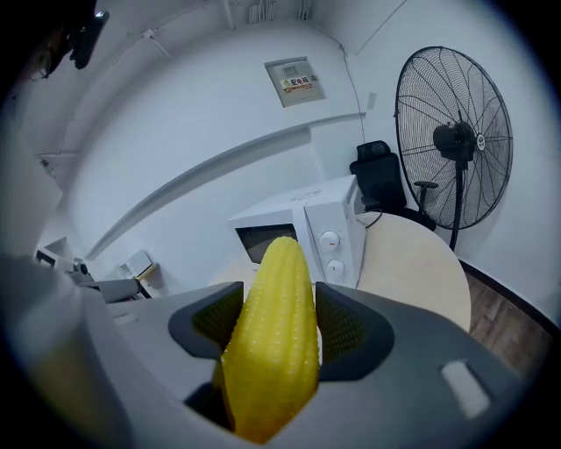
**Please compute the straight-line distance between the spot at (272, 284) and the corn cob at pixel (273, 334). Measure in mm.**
31

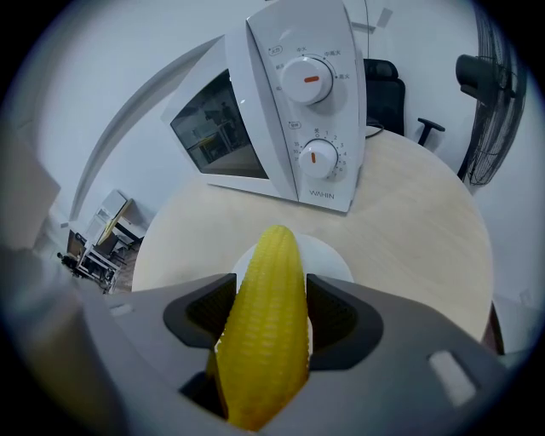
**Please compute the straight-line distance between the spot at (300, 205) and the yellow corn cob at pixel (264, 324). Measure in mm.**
199

